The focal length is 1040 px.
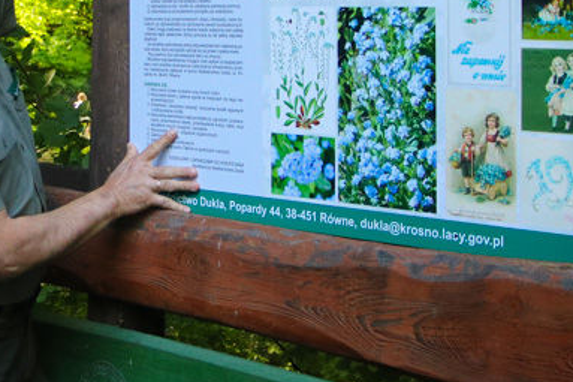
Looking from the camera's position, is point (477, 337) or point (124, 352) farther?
point (124, 352)

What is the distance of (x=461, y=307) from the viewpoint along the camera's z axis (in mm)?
2705

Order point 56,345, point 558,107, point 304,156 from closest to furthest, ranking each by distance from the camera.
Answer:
point 558,107 < point 304,156 < point 56,345

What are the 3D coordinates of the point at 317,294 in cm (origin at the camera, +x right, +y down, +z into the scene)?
(9, 29, 295)

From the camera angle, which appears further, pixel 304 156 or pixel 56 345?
pixel 56 345

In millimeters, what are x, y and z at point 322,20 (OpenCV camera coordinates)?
(99, -472, 2869)

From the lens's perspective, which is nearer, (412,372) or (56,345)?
(412,372)

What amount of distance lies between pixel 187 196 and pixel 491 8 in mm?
1160

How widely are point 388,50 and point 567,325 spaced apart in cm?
81

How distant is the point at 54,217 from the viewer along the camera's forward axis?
299 cm

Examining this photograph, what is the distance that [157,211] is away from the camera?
3.30 m

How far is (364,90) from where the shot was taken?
2816 millimetres

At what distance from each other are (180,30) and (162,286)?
2.64ft

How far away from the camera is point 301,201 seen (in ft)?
9.81

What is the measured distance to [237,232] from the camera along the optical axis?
10.2 feet

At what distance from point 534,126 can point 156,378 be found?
1.51m

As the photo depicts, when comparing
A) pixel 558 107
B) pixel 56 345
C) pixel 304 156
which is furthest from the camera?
pixel 56 345

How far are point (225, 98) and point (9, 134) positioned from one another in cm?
65

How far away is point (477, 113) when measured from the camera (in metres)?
2.62

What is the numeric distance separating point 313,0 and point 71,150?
196cm

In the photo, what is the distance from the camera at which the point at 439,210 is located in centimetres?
274

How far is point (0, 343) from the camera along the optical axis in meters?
3.23

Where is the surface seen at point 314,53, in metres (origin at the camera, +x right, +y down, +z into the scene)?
(0.08, -0.38, 2.89)
